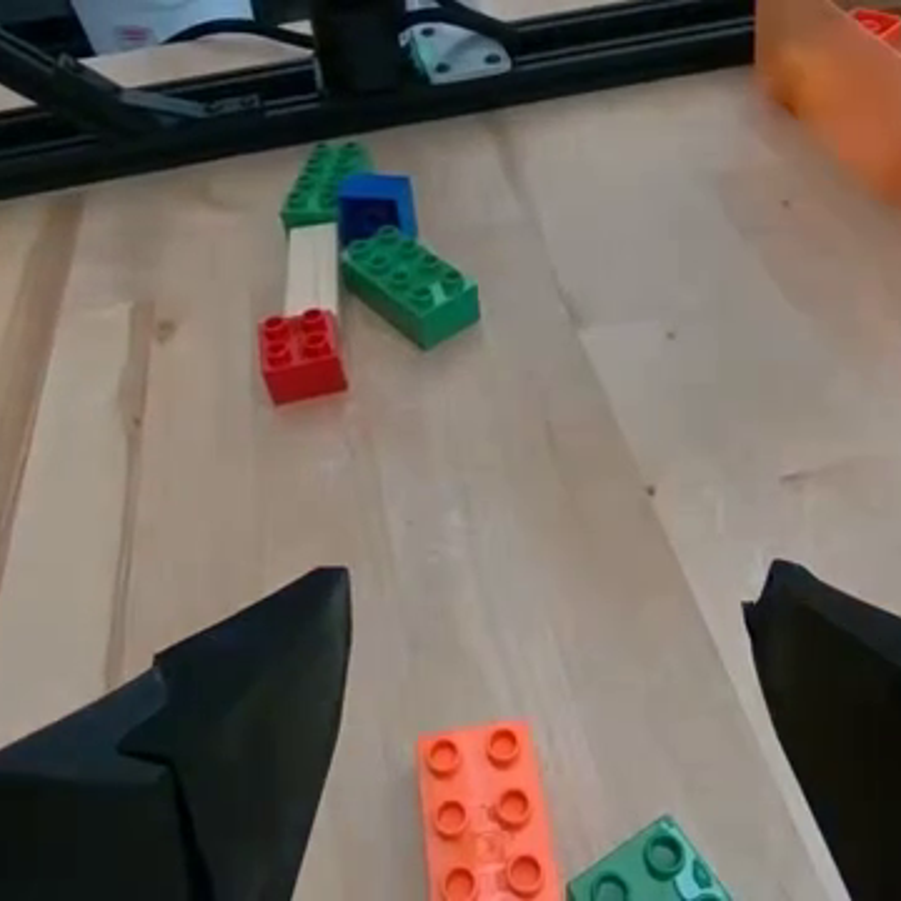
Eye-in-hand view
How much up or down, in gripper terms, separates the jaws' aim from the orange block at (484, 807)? down 10.1 centimeters
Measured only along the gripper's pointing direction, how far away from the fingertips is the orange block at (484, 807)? 6.6 centimeters
